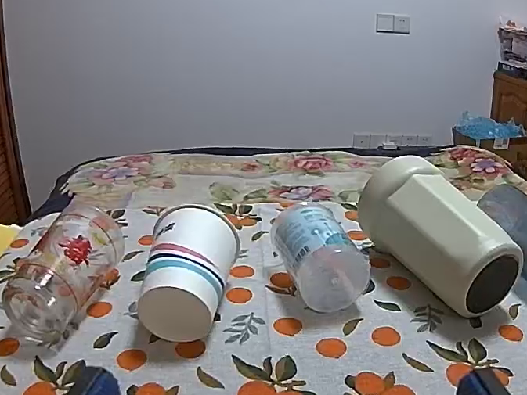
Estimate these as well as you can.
The breadth of the large cream tumbler is about 0.073m.
